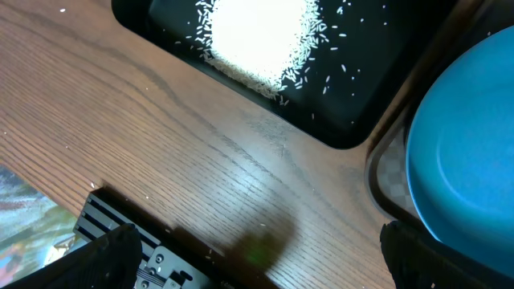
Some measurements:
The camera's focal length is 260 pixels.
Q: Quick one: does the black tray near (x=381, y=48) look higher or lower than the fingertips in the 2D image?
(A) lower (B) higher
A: (B) higher
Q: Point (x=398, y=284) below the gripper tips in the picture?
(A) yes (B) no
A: (A) yes
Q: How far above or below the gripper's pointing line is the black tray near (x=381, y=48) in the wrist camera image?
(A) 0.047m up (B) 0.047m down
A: (A) 0.047m up
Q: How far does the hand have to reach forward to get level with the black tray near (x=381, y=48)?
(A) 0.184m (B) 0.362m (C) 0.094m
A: (A) 0.184m
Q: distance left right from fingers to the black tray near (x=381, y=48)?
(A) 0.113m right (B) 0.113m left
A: (A) 0.113m right
